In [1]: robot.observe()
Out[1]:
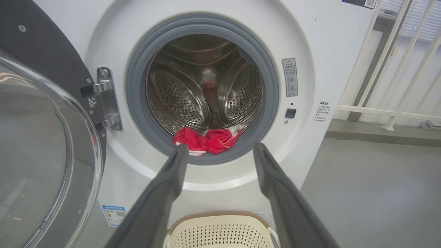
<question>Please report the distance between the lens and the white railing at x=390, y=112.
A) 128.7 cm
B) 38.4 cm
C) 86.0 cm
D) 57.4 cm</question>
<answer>A</answer>
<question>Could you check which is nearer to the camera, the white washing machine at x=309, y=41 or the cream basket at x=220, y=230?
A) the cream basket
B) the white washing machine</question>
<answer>B</answer>
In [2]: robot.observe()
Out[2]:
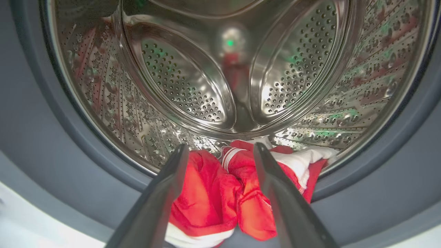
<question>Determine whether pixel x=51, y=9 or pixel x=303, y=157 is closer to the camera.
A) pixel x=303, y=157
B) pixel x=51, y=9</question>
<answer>B</answer>
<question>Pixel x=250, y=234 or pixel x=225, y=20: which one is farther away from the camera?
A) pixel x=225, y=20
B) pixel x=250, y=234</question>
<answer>A</answer>
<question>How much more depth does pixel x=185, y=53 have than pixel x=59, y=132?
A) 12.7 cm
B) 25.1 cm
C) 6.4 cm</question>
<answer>B</answer>
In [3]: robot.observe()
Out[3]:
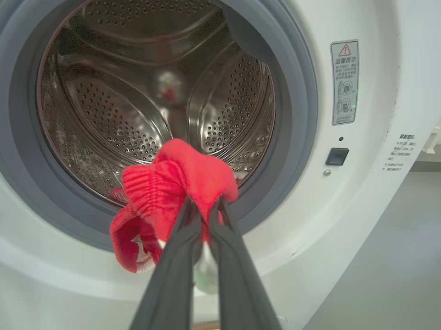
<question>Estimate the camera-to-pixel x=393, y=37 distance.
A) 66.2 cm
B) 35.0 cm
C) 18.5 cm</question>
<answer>C</answer>
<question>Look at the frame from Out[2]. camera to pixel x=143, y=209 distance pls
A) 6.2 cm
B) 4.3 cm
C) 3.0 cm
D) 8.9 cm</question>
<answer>A</answer>
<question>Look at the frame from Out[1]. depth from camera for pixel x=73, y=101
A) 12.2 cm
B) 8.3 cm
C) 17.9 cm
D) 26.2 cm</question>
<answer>C</answer>
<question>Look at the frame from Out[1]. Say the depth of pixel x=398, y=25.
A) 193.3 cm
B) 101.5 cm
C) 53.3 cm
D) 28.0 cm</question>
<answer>B</answer>
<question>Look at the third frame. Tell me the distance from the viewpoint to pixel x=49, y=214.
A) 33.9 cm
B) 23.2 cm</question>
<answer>B</answer>
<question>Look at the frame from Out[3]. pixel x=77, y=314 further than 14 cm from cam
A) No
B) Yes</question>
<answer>B</answer>
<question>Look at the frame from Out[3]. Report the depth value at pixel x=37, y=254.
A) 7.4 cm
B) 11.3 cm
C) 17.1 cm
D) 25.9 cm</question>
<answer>D</answer>
